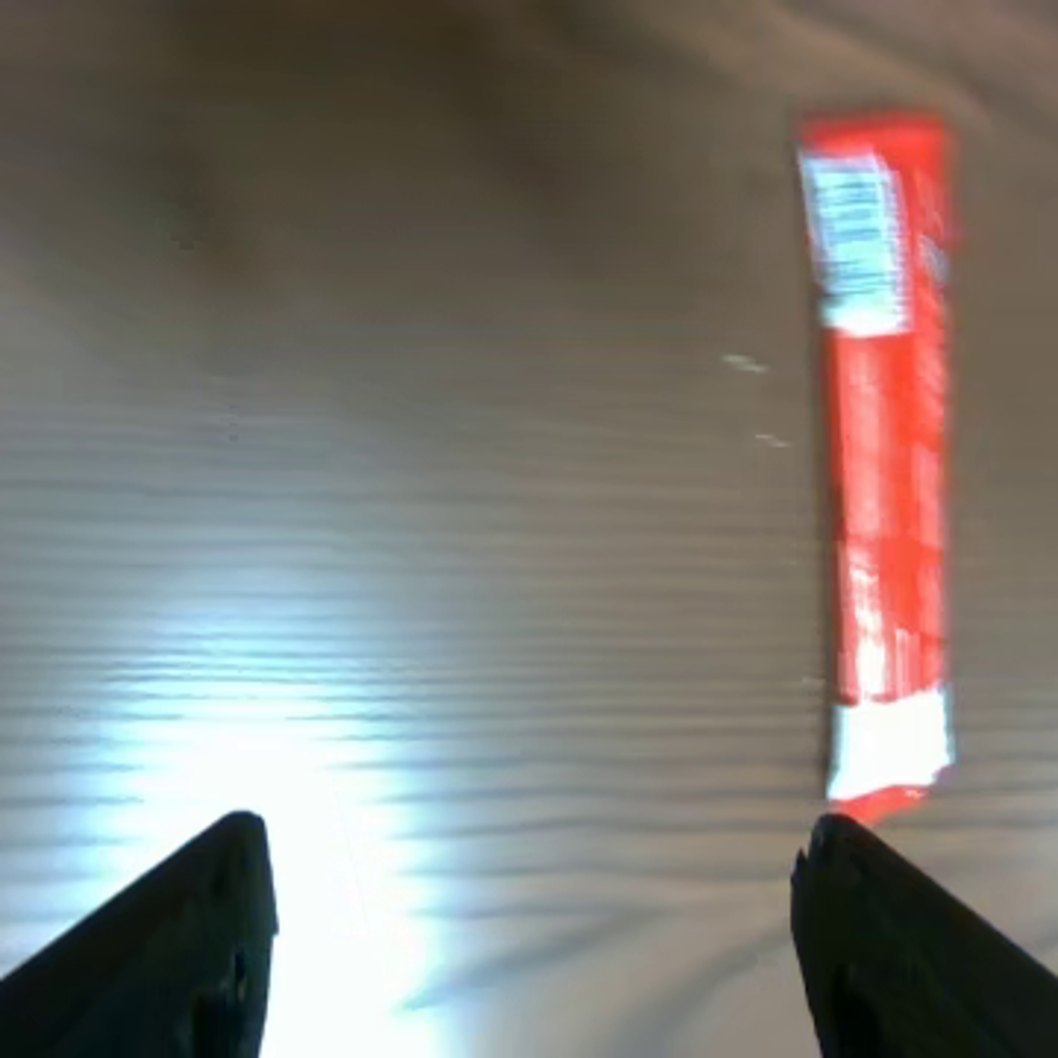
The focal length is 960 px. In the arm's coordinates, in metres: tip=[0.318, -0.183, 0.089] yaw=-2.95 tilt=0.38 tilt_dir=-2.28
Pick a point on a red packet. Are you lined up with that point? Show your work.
Red packet: pixel (877, 160)
Spot straight below the gripper: (370, 592)
Error right in the image ≈ 0.104 m
Error up in the image ≈ 0.086 m
Image right, in the arm's axes = (cos(yaw), sin(yaw)) = (cos(-2.95), sin(-2.95)) = (-0.982, -0.190)
Image up, in the arm's axes = (-sin(yaw), cos(yaw)) = (0.190, -0.982)
Move = error right · image right + error up · image up = 0.104 · (-0.982, -0.190) + 0.086 · (0.190, -0.982) = (-0.086, -0.104) m
Target = tip + move = (0.318, -0.183) + (-0.086, -0.104) = (0.232, -0.287) m
Length of the move = √((-0.086)² + (-0.104)²) = 0.135 m
Lined up (within 0.02 m)? 0.135 ≥ 0.02, so no
